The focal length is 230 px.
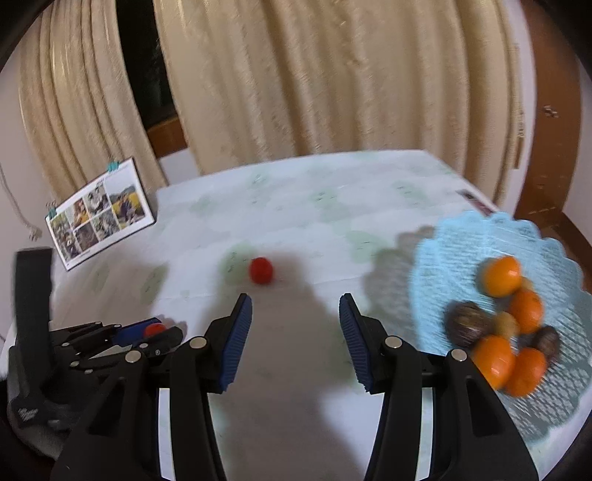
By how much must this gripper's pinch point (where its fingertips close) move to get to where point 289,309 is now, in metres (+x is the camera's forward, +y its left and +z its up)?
(0.070, 0.004, -0.024)

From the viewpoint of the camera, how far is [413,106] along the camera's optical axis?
0.548 meters

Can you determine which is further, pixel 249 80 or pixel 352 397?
pixel 249 80

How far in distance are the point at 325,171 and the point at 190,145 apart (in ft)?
1.325

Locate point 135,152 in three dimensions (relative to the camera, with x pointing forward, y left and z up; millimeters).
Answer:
(551, 500, 286)

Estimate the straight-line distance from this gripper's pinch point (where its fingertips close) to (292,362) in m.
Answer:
0.065

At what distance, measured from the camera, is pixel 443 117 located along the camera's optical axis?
0.538 meters

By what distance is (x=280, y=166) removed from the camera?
427 mm

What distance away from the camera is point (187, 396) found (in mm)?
49

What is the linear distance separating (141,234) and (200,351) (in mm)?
392

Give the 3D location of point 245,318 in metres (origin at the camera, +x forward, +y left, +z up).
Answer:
(0.106, 0.023, -0.037)

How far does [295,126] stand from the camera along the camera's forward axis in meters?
0.618

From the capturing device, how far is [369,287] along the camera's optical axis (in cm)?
20.1

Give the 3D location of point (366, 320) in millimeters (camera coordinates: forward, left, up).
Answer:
(92, -32, -34)

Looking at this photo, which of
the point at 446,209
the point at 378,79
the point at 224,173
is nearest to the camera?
the point at 446,209

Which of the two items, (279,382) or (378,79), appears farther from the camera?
(378,79)

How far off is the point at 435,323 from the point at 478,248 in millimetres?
101

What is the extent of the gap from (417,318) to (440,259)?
0.259ft

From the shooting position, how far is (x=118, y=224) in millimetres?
359

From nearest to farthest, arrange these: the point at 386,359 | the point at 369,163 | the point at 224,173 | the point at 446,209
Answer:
1. the point at 386,359
2. the point at 446,209
3. the point at 369,163
4. the point at 224,173

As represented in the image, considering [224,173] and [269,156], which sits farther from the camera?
[269,156]

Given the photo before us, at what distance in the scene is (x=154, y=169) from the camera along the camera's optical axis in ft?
2.099

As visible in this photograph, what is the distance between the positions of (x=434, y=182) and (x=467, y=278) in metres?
0.220

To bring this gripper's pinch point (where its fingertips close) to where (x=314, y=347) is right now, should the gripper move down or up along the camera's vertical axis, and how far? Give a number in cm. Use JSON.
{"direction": "down", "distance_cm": 4.7}

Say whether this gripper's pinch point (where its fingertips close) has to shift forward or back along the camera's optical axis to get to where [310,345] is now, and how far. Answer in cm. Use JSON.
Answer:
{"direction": "forward", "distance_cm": 4.0}

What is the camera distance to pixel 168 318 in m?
0.210

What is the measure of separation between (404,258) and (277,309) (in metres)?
0.140
